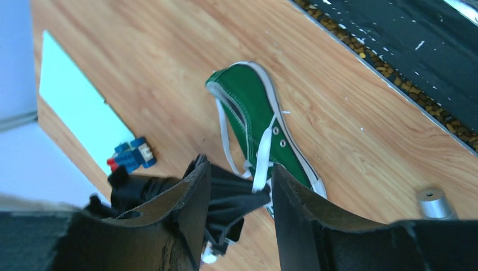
### What distance lies between the green shoe at pixel [239, 84] and the tips of the gripper? Give it in cm.
14.1 cm

